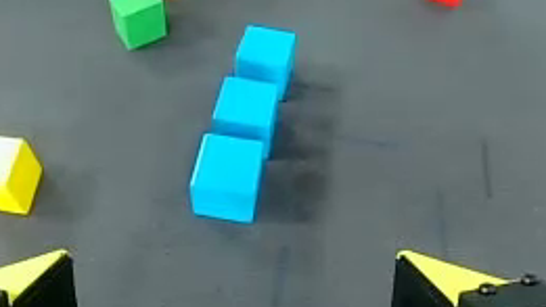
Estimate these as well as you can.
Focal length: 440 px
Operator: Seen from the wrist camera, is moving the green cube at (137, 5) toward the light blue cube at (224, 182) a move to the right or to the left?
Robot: Right.
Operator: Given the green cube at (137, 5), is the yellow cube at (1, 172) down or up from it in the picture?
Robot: Down.
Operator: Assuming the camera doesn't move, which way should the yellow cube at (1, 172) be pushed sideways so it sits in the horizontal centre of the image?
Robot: Right.
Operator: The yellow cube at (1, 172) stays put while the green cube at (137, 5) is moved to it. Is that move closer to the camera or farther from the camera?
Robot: Closer.
